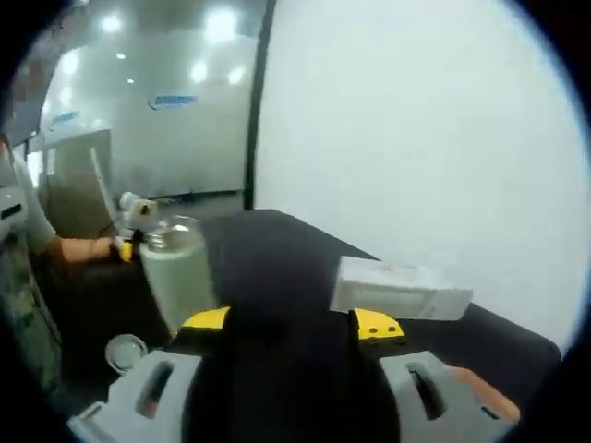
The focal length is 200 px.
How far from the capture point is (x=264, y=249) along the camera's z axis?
1.565 ft

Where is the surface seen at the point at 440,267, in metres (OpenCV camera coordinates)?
(0.323, 0.103, 0.330)

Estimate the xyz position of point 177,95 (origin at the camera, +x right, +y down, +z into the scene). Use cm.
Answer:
(-54.1, -58.4, 64.9)

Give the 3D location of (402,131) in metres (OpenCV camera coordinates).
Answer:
(0.252, -0.207, 0.369)

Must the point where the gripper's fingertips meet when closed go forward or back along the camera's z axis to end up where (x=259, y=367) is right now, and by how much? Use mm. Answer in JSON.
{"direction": "forward", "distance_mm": 45}

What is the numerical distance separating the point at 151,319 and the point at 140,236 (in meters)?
0.207

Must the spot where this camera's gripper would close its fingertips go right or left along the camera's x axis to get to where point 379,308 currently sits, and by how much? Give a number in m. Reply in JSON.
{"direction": "right", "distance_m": 0.121}

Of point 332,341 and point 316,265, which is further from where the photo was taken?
point 316,265

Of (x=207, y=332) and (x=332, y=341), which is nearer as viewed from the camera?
(x=207, y=332)

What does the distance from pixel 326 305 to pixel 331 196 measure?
36.5 cm

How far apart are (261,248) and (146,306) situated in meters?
0.308

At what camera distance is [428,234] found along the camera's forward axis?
0.353 metres

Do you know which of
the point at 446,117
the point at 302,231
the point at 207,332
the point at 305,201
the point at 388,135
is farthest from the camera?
the point at 305,201

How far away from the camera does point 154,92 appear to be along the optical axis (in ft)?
1.886

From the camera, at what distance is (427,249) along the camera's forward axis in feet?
1.175

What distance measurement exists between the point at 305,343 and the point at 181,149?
0.910 meters

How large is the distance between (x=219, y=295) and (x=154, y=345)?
14.5 cm

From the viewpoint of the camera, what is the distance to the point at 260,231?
0.591 meters

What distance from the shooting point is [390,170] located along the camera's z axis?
41.5 centimetres

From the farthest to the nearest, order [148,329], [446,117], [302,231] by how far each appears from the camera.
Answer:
[302,231] → [446,117] → [148,329]

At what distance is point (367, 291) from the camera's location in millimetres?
253

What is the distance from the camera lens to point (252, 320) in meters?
0.249

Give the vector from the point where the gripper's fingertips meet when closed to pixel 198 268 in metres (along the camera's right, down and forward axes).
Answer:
(-0.091, -0.016, 0.018)

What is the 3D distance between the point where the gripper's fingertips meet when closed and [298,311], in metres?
0.172

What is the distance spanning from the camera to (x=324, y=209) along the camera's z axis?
0.617 meters

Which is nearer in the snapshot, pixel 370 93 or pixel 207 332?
pixel 207 332

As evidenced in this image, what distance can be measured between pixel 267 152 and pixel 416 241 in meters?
0.724
